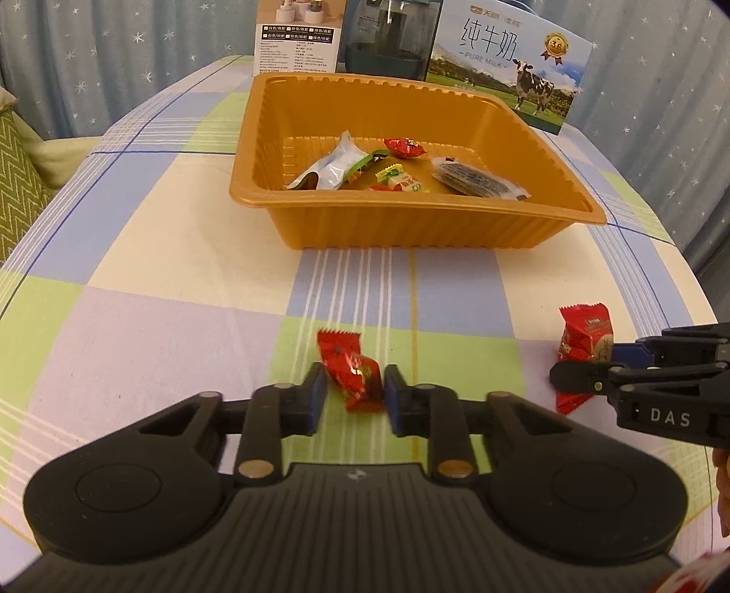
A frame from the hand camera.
1. Camera-to-larger red date packet near (586, 326) range?
165 mm
2. Camera-to-pure-milk carton box near (507, 63) range?
421 mm
3. Camera-to-spot at pixel (264, 369) range?
171 mm
4. Camera-to-yellow-green candy near (399, 178) range?
273 mm
5. Camera-to-orange plastic tray near (410, 208) range?
191 mm
